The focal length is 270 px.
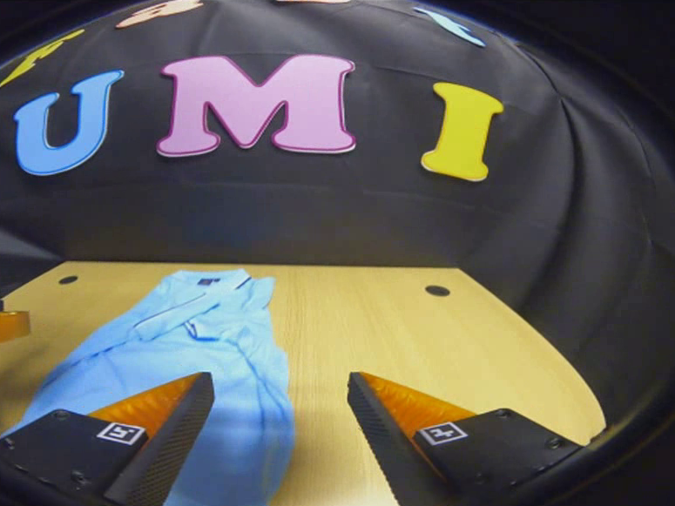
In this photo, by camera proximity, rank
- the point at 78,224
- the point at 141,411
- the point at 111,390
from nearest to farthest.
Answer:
the point at 141,411
the point at 111,390
the point at 78,224

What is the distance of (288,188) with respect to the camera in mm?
501

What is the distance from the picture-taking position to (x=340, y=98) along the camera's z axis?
39.5 cm

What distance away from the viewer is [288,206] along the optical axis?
1.733ft

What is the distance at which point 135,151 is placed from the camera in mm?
360

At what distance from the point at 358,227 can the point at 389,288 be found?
164 millimetres

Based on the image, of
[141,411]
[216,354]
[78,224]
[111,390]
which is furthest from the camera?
[78,224]

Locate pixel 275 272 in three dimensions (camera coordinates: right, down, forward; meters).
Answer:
(-0.137, 0.048, 0.576)

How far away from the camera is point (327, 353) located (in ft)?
1.10

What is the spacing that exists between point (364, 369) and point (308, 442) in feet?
0.46

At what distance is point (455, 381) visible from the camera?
28.8 cm

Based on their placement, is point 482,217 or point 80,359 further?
point 482,217

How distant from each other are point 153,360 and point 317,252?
43.6 cm

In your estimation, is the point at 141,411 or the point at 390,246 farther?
the point at 390,246

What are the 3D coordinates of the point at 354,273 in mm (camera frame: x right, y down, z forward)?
(39, 52, 619)

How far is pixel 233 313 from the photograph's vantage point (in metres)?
0.39

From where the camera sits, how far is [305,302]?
46.7 cm

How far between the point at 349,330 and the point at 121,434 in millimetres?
374

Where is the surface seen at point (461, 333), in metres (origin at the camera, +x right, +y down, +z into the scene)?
(0.228, 0.147, 0.404)

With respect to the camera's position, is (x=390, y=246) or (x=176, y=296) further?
(x=390, y=246)

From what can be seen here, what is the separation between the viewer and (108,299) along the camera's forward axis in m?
0.36

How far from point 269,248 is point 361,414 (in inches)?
20.22

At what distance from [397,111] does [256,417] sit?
58.4cm
